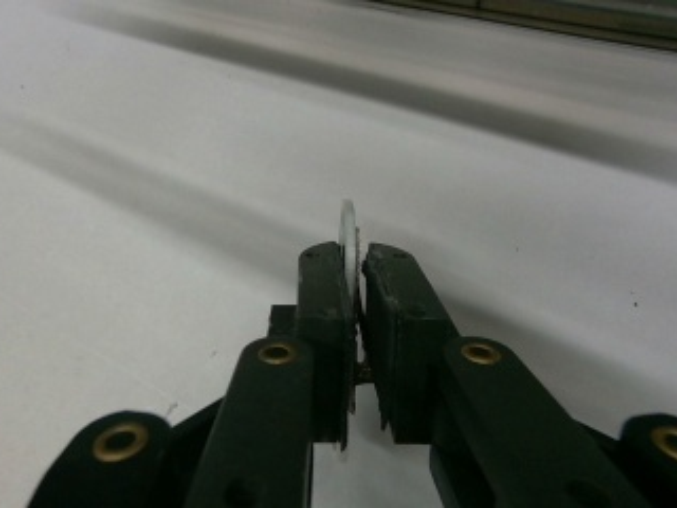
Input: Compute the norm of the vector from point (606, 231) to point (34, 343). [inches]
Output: 6.7 in or so.
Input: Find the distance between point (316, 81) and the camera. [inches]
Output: I'd say 6.5 in.
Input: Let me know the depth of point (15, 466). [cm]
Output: Somewhere near 12.3 cm.
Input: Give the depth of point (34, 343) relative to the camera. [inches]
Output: The camera is 5.5 in from point (34, 343).
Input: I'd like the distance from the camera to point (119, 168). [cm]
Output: The camera is 16.3 cm from point (119, 168).
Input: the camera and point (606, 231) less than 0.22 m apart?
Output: Yes.
